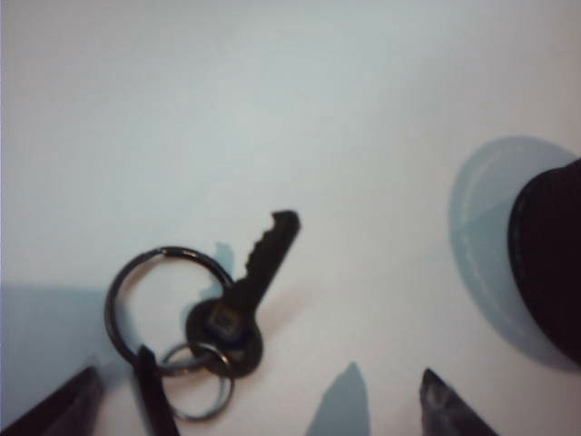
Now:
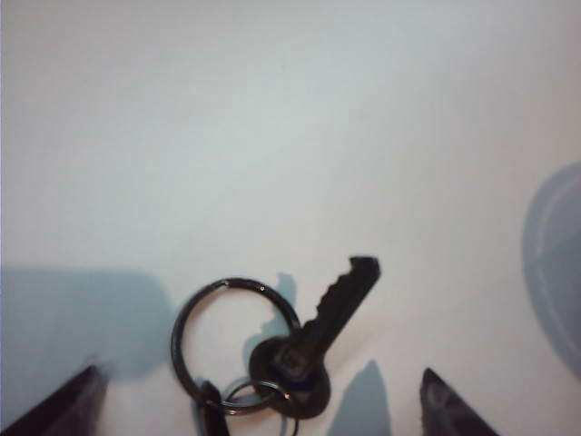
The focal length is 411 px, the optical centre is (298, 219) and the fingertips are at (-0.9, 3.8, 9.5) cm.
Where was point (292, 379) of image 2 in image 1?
[227, 338]
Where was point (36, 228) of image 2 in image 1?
out of view
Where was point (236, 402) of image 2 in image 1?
[172, 363]
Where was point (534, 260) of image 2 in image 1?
[460, 227]
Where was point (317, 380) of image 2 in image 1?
[249, 336]
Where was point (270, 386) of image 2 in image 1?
[205, 347]
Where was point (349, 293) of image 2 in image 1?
[275, 250]
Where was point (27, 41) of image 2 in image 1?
out of view
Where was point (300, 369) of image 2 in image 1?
[233, 327]
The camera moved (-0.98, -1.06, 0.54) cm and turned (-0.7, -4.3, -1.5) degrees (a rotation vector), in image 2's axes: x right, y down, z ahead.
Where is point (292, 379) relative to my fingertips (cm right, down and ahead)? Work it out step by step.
In image 1: (227, 338)
Lens distortion: small
With the camera's turn undone = (227, 338) rotated by (0.7, 4.3, 1.5) degrees = (256, 330)
Disparity in y = 330 − 379 = -49 px
Pixels from centre = 330 − 219 = 111 px
Depth = (focal length × move down − pixels from centre × move ahead) / disparity = (411 × (-1.06) − 111 × 0.54) / (-49) = (-435.66 − 59.94) / (-49) = -495.6 / (-49) = 10.1 cm
Right of the camera = (x − centre x) × depth / focal length = (292 − 298) × 10.1 / 411 = -0.1 cm
Down from the camera = (y − centre y) × depth / focal length = (379 − 219) × 10.1 / 411 = 3.9 cm
Offset = (right, down, depth) − fingertips = (-0.1, 3.9, 10.1) − (-0.9, 3.8, 9.5) = (0.8, 0.1, 0.6) cm
If I closed now, would that point be between the fingertips? yes
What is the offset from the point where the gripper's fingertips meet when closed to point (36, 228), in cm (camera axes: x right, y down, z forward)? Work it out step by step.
In image 1: out of view, so can't triangulate
Depth ≈ 11.1 cm
Right of the camera = (x − centre x) × depth / focal length = (36 − 298) × 11.1 / 411 = -7.1 cm
Down from the camera = (y − centre y) × depth / focal length = (228 − 219) × 11.1 / 411 = 0.2 cm
Offset = (right, down, depth) − fingertips = (-7.1, 0.2, 11.1) − (-0.9, 3.8, 9.5) = (-6.2, -3.6, 1.6) cm
If I closed now, would that point be between the fingertips? no
